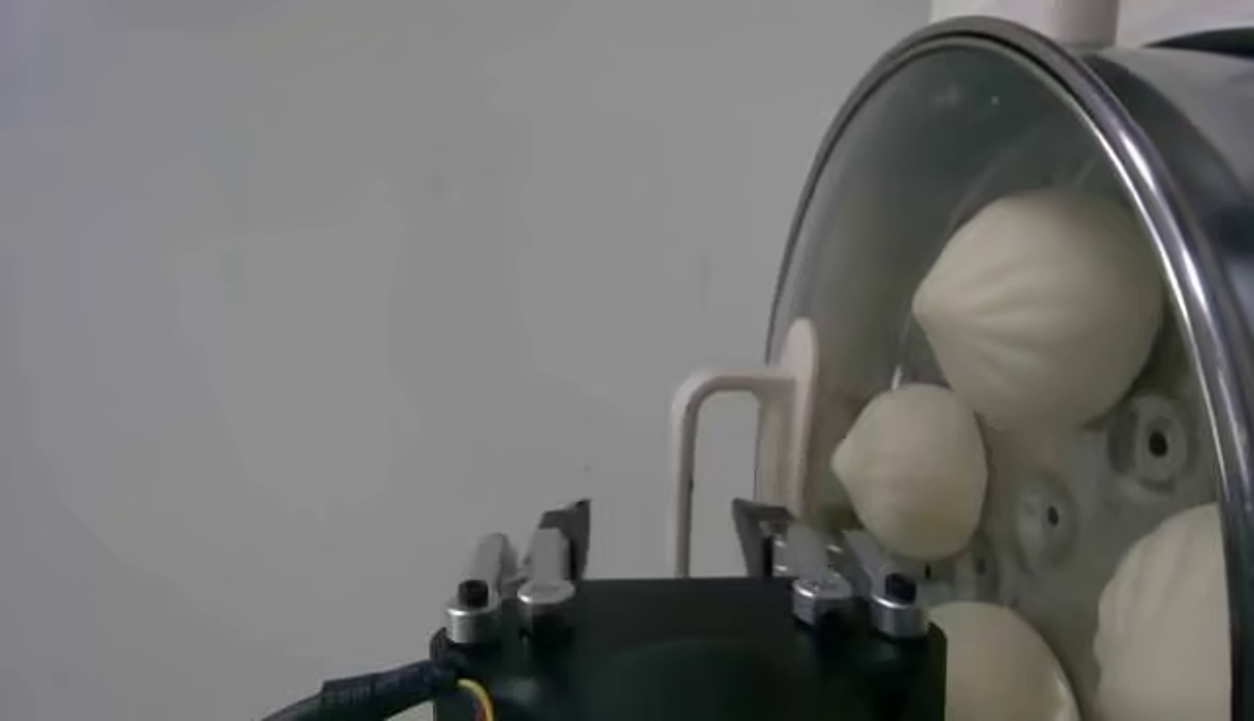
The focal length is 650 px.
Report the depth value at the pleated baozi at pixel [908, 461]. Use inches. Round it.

11 inches

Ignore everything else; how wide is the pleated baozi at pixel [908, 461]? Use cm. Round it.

6 centimetres

